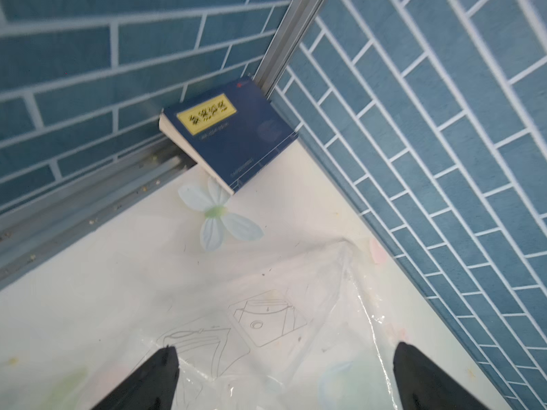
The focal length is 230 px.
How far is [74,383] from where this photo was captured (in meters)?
0.189

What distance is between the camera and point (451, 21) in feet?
0.798

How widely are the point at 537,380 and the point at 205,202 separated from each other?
751mm

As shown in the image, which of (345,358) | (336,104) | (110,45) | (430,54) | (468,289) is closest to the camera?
(110,45)

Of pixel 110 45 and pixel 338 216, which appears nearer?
pixel 110 45

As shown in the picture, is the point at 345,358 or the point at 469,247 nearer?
the point at 345,358

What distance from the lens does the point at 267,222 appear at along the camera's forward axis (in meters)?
0.335

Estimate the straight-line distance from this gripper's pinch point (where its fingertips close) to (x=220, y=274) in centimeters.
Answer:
19.8

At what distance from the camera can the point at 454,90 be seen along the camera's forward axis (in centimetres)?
27.2

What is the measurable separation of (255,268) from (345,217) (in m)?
0.216

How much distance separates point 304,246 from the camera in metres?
0.355

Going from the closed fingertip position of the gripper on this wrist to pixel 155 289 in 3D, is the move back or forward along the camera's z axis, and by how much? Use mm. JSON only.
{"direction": "forward", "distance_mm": 147}

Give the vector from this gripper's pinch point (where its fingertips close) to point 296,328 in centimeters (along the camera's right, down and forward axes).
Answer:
(2.6, 10.0, 20.6)

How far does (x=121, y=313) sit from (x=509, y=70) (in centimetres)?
45.8

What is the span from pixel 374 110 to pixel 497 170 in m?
0.178

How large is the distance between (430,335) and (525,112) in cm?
39.2

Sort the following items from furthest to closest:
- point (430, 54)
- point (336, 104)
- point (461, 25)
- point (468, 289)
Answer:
point (468, 289), point (336, 104), point (430, 54), point (461, 25)

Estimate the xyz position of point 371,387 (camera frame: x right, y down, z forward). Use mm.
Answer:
(145, 251, 321)

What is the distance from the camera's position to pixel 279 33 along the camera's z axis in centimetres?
34.5

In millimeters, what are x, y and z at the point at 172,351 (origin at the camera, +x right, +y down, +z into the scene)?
(-39, 53, 89)

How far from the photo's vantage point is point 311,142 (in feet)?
1.408

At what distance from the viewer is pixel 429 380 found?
0.219ft

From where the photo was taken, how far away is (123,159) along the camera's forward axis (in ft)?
0.954

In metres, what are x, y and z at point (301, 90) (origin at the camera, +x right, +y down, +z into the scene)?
(0.048, -0.179, 0.388)

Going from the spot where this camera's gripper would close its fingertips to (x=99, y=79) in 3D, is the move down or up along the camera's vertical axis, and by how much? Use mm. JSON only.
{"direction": "up", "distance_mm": 155}

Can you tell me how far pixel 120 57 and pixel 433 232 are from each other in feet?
1.593

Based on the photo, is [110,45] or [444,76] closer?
[110,45]
